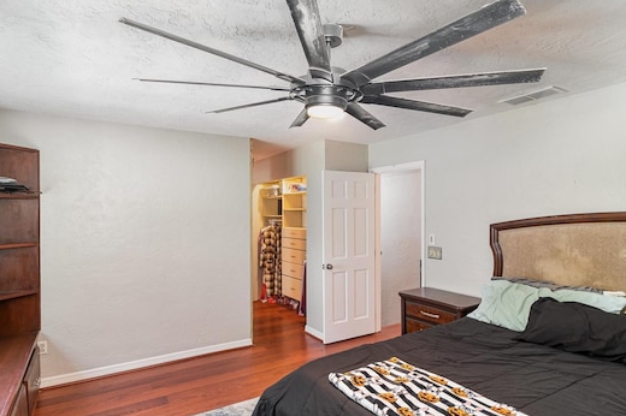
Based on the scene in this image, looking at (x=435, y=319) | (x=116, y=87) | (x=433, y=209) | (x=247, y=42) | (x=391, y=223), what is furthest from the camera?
(x=391, y=223)

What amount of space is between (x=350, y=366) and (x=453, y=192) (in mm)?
2306

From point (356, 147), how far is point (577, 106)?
7.28ft

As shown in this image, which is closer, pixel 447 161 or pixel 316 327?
pixel 447 161

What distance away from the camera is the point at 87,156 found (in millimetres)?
3152

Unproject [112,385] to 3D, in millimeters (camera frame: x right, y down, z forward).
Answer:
(-1816, 1607, 3038)

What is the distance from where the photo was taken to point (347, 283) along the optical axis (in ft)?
13.8

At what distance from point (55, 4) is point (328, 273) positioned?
334 cm

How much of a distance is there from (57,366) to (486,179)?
4.27 m

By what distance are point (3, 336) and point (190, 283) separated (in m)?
1.57

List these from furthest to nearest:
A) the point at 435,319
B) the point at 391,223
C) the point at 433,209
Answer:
the point at 391,223 > the point at 433,209 > the point at 435,319

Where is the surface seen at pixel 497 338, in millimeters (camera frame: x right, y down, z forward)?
(1241, 885, 2416)

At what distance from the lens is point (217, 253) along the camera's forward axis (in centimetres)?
383

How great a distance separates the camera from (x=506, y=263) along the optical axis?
10.3ft

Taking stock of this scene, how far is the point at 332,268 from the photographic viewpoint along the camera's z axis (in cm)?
411

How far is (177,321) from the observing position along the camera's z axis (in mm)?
3579

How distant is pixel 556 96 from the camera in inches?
111

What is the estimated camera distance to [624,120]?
257 centimetres

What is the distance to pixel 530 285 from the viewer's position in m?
2.80

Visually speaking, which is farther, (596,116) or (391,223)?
(391,223)

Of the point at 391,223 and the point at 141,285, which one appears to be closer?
the point at 141,285

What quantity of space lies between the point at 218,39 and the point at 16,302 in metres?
2.78

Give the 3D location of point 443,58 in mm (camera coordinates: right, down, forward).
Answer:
(755, -871, 2097)
